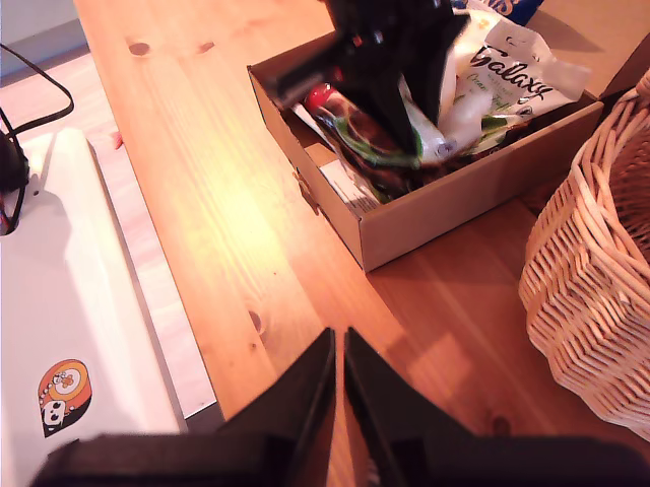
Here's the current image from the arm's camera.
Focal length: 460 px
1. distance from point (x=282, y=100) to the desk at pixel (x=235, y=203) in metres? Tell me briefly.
I'd say 0.155 meters.
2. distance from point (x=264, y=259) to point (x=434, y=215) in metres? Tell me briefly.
I'd say 0.139 meters.
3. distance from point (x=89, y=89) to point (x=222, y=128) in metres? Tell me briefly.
I'd say 1.700 meters.
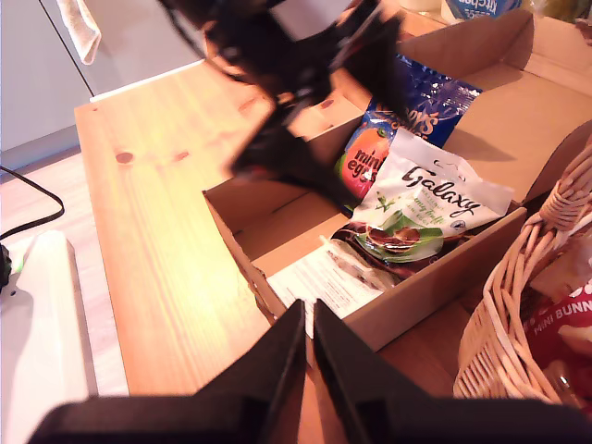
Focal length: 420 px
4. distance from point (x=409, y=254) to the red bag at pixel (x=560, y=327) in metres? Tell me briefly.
I'd say 0.131 meters.
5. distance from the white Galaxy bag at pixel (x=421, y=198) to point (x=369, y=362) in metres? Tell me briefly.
I'd say 0.297 meters.
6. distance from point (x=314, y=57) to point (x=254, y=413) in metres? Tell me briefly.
I'd say 0.237 meters.
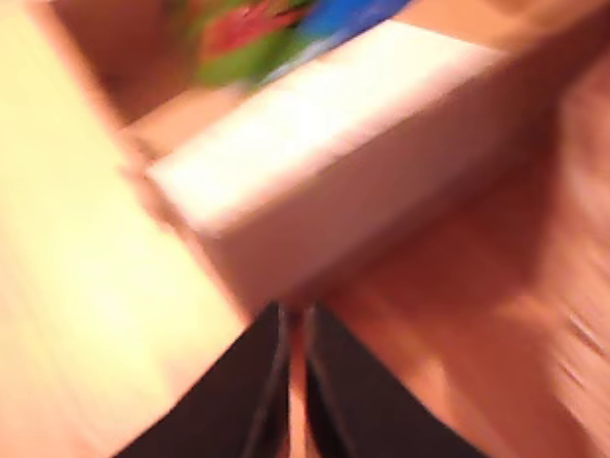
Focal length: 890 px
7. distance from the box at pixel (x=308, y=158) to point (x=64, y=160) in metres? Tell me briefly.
I'd say 0.190 meters.
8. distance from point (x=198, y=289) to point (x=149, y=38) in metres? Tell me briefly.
I'd say 0.174 meters.
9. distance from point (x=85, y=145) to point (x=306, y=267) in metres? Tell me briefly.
I'd say 0.167 meters.
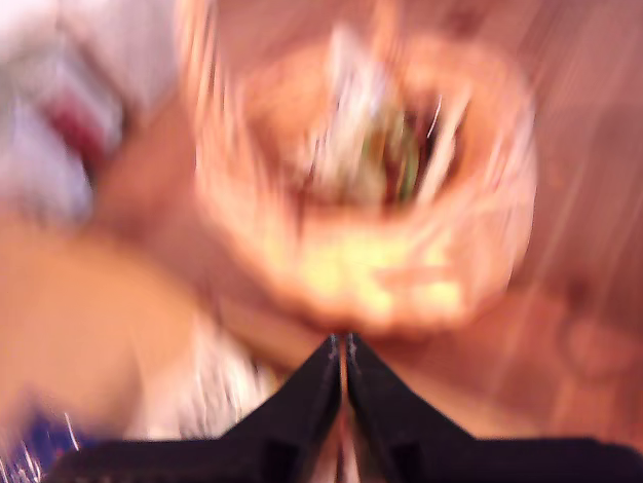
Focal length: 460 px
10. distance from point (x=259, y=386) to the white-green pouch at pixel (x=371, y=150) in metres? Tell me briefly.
I'd say 0.178 meters.
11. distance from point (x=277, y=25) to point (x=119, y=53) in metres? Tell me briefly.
I'd say 0.204 meters.
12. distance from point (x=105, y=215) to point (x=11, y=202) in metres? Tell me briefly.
I'd say 0.083 meters.
